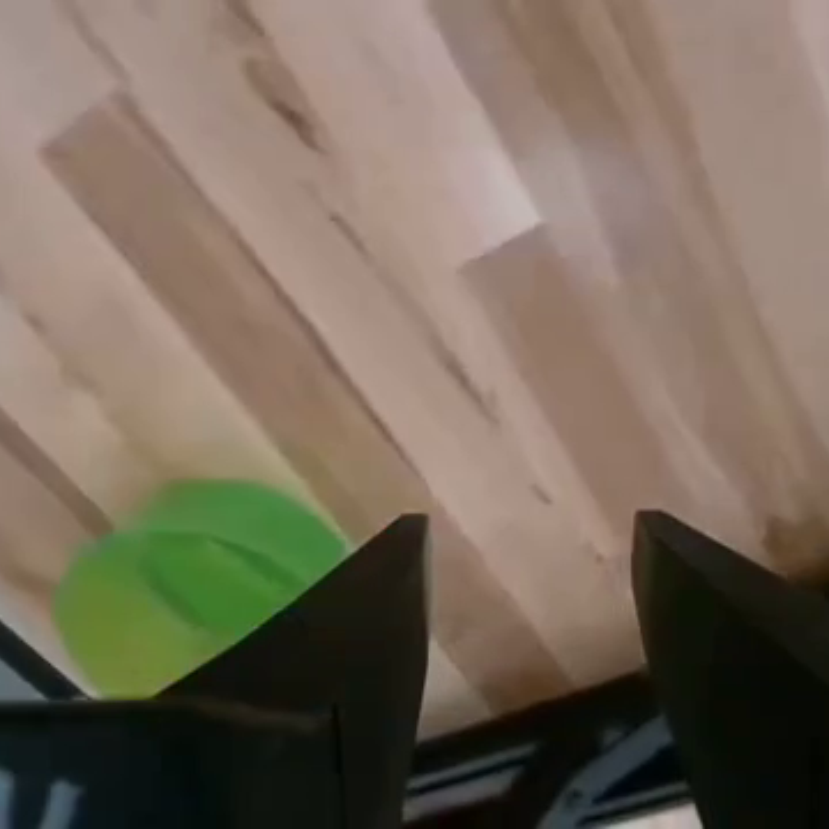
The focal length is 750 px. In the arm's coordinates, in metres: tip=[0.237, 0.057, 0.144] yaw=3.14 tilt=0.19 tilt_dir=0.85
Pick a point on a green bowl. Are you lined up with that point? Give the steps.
Green bowl: at (192, 583)
Going straight down, the gripper lands at: (563, 242)
Error right in the picture: about -0.157 m
Error up in the picture: about -0.162 m
Picture right, in the arm's axes = (cos(yaw), sin(yaw)) = (cos(3.14), sin(3.14)) = (-1.000, 0.002)
Picture up, in the arm's axes = (-sin(yaw), cos(yaw)) = (-0.002, -1.000)
Move = error right * picture right + error up * picture up = -0.157 * (-1.000, 0.002) + (-0.162) * (-0.002, -1.000) = (0.157, 0.162) m
New position = tip + move = (0.237, 0.057) + (0.157, 0.162) = (0.394, 0.219) m
Distance to move = sqrt(0.157^2 + 0.162^2) = 0.226 m
Lined up (within 0.02 m)? 0.226 >= 0.02, so no
